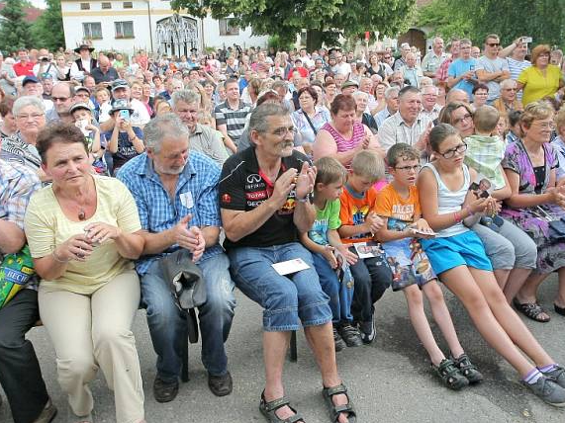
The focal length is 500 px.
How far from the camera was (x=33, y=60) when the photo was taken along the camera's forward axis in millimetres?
13587

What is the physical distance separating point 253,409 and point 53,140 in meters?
1.85

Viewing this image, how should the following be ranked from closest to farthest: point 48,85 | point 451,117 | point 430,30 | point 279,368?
point 279,368 → point 451,117 → point 48,85 → point 430,30

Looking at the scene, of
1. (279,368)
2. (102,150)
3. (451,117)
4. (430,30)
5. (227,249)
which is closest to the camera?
(279,368)

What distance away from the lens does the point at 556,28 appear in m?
13.0

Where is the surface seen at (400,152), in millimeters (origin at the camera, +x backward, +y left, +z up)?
(-3373, -799, 400)

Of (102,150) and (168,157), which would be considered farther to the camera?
(102,150)

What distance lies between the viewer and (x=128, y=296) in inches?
112

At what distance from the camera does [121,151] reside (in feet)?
19.0

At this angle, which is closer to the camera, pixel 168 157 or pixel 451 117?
pixel 168 157

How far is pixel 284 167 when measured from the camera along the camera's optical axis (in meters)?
3.24

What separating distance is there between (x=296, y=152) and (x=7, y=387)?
2163mm

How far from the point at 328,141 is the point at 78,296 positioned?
8.68ft

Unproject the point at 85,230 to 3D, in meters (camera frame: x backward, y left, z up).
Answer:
(-2.61, 1.02, -0.10)

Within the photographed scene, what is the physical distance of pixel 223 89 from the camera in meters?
9.19

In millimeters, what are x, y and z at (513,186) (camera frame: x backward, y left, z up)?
(-3952, -1836, 202)

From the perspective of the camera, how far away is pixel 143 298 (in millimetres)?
2897

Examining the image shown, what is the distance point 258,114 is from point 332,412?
1.77m

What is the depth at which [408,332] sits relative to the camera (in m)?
3.73

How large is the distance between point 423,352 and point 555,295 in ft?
5.47

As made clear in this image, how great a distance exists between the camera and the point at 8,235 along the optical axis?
8.88 ft

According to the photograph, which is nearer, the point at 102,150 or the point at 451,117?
the point at 451,117

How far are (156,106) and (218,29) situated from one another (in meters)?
46.7
